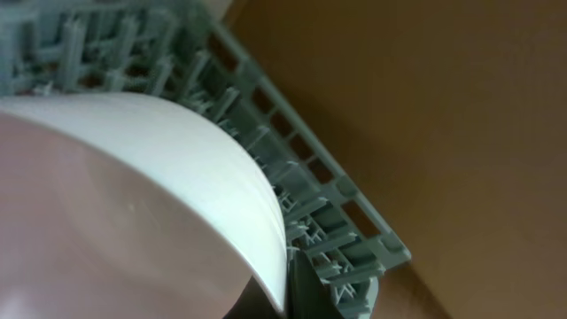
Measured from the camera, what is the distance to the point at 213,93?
1.271ft

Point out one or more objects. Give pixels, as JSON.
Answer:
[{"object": "small white cup", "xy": [133, 195]}]

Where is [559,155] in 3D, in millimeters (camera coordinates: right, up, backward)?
(331, 4, -339)

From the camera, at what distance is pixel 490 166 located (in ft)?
1.265

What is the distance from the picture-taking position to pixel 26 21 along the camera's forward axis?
260 millimetres

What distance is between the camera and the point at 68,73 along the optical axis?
277 millimetres

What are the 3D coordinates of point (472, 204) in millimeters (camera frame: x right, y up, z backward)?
(282, -67, -419)

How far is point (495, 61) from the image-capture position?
344mm

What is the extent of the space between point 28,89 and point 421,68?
45.1 cm

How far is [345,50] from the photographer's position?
43.5cm

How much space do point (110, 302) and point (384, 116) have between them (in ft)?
1.349

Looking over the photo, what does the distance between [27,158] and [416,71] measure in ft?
1.375

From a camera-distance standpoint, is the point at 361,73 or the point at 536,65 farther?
the point at 361,73

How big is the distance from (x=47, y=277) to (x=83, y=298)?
1.6cm

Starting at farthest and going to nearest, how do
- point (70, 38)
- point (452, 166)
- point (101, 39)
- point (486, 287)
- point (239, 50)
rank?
1. point (486, 287)
2. point (452, 166)
3. point (239, 50)
4. point (101, 39)
5. point (70, 38)

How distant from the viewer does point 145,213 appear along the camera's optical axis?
0.133m

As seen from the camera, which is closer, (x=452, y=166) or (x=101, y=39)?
(x=101, y=39)

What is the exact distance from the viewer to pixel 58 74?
0.278 meters
